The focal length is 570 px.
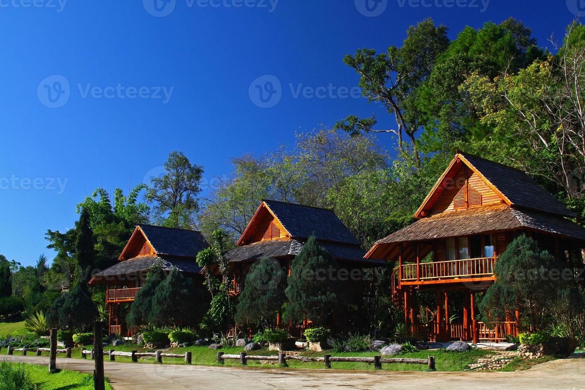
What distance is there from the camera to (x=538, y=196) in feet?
90.6

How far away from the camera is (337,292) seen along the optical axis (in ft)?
86.2

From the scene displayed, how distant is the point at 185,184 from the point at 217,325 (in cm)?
3791

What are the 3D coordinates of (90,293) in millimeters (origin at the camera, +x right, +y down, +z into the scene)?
(-16690, 8172, 47500)

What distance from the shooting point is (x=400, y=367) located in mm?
19844

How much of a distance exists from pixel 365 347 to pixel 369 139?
3109 centimetres

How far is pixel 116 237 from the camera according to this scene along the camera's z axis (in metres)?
53.3

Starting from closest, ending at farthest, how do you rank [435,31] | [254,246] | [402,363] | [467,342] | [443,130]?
[402,363], [467,342], [254,246], [443,130], [435,31]

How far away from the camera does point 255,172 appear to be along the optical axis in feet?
170

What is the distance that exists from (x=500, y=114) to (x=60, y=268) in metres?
42.1

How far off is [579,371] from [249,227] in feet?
68.4

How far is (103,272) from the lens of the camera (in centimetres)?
4066

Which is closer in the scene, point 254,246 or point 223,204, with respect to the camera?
point 254,246

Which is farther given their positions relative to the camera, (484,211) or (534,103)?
(534,103)

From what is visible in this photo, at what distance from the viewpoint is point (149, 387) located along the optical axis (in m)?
15.5

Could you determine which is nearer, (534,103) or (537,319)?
(537,319)

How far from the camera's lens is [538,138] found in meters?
36.0

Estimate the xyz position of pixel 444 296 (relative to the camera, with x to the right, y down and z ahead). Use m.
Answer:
(8.19, 5.47, 30.94)

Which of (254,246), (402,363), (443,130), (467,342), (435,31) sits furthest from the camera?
(435,31)

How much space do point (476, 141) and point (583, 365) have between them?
2565cm

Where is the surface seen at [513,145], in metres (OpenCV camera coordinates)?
(14.29, -3.20, 37.09)

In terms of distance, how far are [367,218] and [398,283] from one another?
14.3 metres

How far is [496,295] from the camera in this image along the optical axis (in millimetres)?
20609
